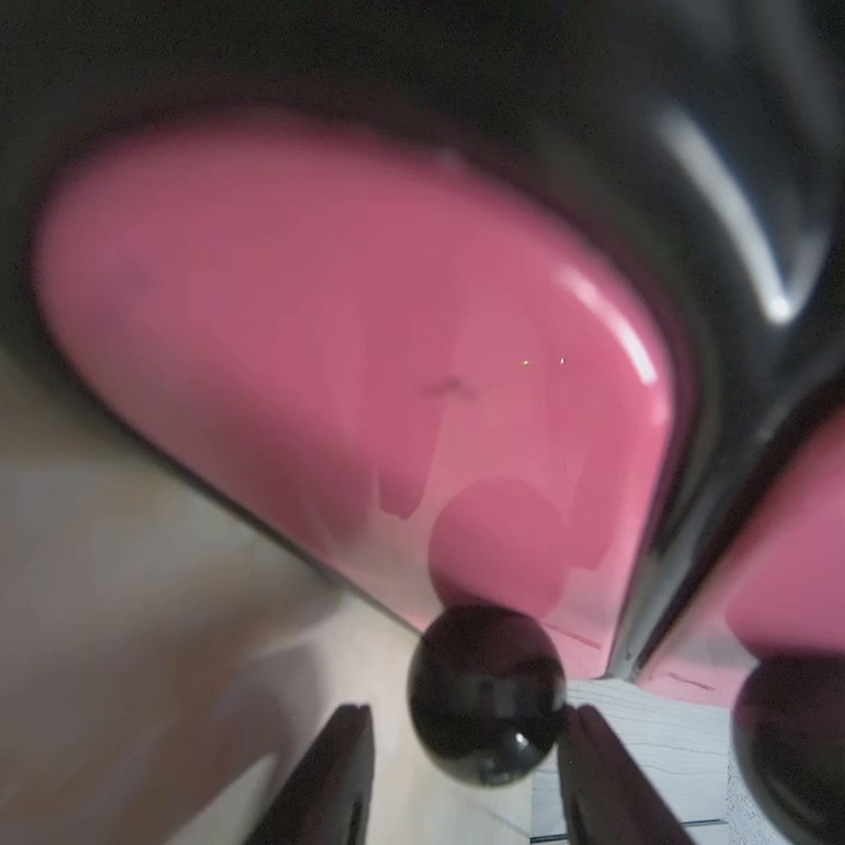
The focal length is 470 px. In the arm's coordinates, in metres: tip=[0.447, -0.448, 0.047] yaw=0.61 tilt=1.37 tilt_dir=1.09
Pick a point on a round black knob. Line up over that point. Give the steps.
Round black knob: pixel (486, 703)
Going straight down, the gripper lands at: (448, 708)
Gap right in the picture ≈ -0.015 m, after correcting for the viewing angle (in raw pixels, the point is right of the landing spot)
Gap up in the picture ≈ 0.009 m
Picture right, in the arm's axes = (cos(yaw), sin(yaw)) = (cos(0.61), sin(0.61)) = (0.820, 0.573)
Picture up, in the arm's axes = (-sin(yaw), cos(yaw)) = (-0.573, 0.820)
Move = gap right × picture right + gap up × picture up = -0.015 × (0.820, 0.573) + 0.009 × (-0.573, 0.820) = (-0.017, -0.001) m
New position = tip + move = (0.447, -0.448) + (-0.017, -0.001) = (0.430, -0.449) m
Distance to move = √((-0.017)² + (-0.001)²) = 0.017 m
Lined up before the move (within 0.02 m)? 0.017 < 0.02, so yes
